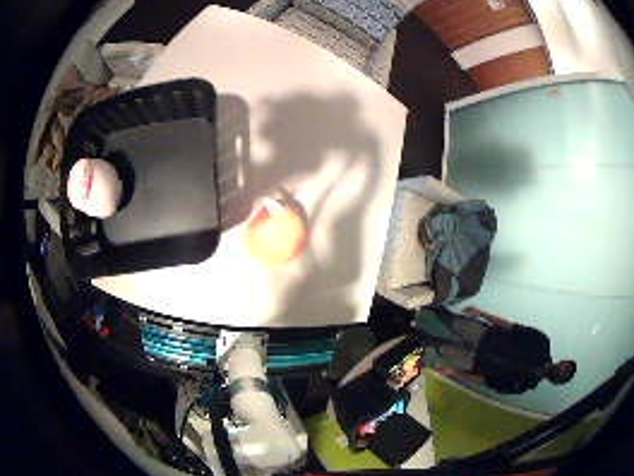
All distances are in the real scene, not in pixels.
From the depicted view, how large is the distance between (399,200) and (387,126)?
2.112ft

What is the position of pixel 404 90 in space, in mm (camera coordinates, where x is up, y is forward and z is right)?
(1747, 1518, 986)

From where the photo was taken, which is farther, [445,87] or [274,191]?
[445,87]

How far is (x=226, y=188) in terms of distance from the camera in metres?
0.362

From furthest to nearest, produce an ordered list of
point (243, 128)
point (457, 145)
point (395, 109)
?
point (457, 145) > point (395, 109) > point (243, 128)

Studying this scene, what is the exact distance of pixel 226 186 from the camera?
36.1 cm

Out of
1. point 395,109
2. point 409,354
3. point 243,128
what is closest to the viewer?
point 243,128

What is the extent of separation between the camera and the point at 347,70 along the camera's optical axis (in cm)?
41.1

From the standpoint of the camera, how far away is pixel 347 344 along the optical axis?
1531mm

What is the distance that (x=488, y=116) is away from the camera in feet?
3.994

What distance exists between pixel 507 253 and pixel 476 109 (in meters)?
1.903

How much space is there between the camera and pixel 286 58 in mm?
341

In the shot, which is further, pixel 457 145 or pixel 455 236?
pixel 457 145

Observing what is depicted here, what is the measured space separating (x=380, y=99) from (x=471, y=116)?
7.565 feet

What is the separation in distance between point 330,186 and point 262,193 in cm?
17.2

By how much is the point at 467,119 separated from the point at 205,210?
9.550ft

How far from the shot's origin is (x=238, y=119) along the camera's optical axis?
341 millimetres

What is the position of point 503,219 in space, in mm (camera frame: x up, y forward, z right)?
(115, 1170, 1807)

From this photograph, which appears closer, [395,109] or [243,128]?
[243,128]

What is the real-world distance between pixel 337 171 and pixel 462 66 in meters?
5.116

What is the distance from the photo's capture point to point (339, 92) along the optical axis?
0.419m

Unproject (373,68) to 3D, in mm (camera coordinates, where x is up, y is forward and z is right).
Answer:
(966, 715, 286)

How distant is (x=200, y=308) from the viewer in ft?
1.214
